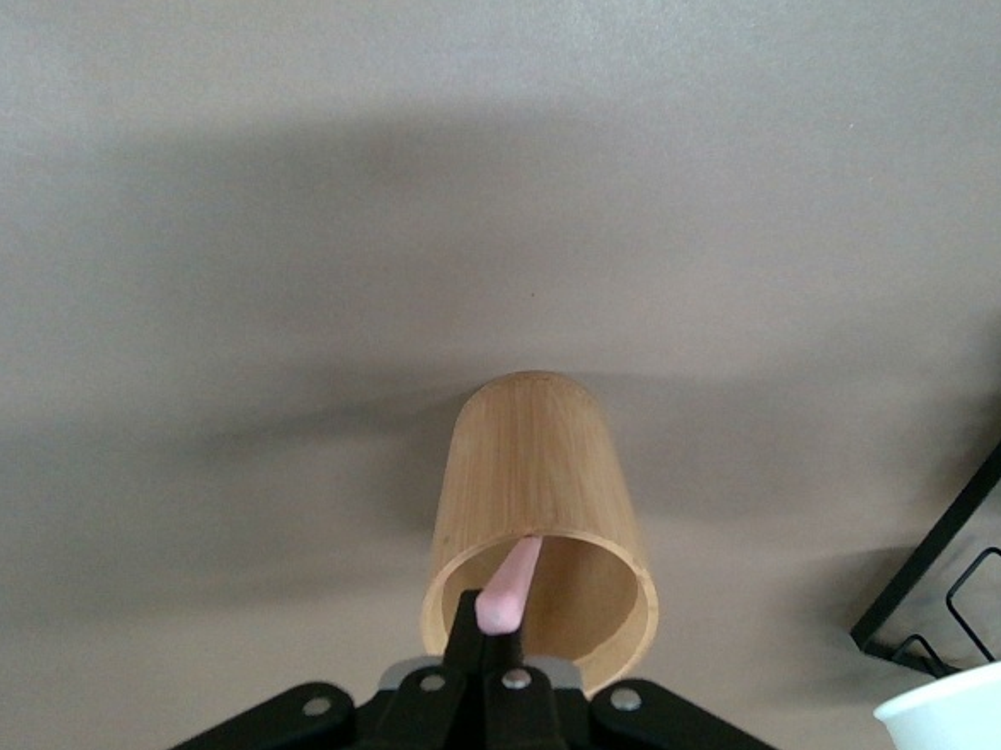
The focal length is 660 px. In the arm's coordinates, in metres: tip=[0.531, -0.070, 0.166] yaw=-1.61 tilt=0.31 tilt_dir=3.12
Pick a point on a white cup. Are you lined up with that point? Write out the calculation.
White cup: at (993, 728)
Where the gripper would land: (496, 548)
Offset right in the image ≈ 0.202 m
Offset up in the image ≈ -0.127 m
Image right, in the arm's axes = (cos(yaw), sin(yaw)) = (cos(-1.61), sin(-1.61)) = (-0.039, -0.999)
Image up, in the arm's axes = (-sin(yaw), cos(yaw)) = (0.999, -0.039)
Move = offset right × image right + offset up × image up = 0.202 × (-0.039, -0.999) + (-0.127) × (0.999, -0.039) = (-0.135, -0.197) m
Target = tip + move = (0.531, -0.070) + (-0.135, -0.197) = (0.396, -0.267) m
Length of the move = √((-0.135)² + (-0.197)²) = 0.239 m
Lined up (within 0.02 m)? 0.239 ≥ 0.02, so no
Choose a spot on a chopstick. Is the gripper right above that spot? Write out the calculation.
Chopstick: at (509, 587)
Where the gripper would land: (496, 548)
Offset right in the image ≈ 0.005 m
Offset up in the image ≈ 0.011 m, after correcting for the viewing angle (in raw pixels, the point is below the landing spot)
Image right, in the arm's axes = (cos(yaw), sin(yaw)) = (cos(-1.61), sin(-1.61)) = (-0.039, -0.999)
Image up, in the arm's axes = (-sin(yaw), cos(yaw)) = (0.999, -0.039)
Move = offset right × image right + offset up × image up = 0.005 × (-0.039, -0.999) + 0.011 × (0.999, -0.039) = (0.011, -0.005) m
Target = tip + move = (0.531, -0.070) + (0.011, -0.005) = (0.542, -0.075) m
Length of the move = √(0.011² + (-0.005)²) = 0.012 m
Lined up (within 0.02 m)? 0.012 < 0.02, so yes
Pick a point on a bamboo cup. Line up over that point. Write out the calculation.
Bamboo cup: at (536, 508)
Where the gripper would land: (496, 548)
Offset right in the image ≈ 0.011 m
Offset up in the image ≈ -0.009 m, after correcting for the viewing angle (in raw pixels, the point is above the landing spot)
Image right, in the arm's axes = (cos(yaw), sin(yaw)) = (cos(-1.61), sin(-1.61)) = (-0.039, -0.999)
Image up, in the arm's axes = (-sin(yaw), cos(yaw)) = (0.999, -0.039)
Move = offset right × image right + offset up × image up = 0.011 × (-0.039, -0.999) + (-0.009) × (0.999, -0.039) = (-0.009, -0.011) m
Target = tip + move = (0.531, -0.070) + (-0.009, -0.011) = (0.522, -0.081) m
Length of the move = √((-0.009)² + (-0.011)²) = 0.014 m
Lined up before the move (within 0.02 m)? 0.014 < 0.02, so yes
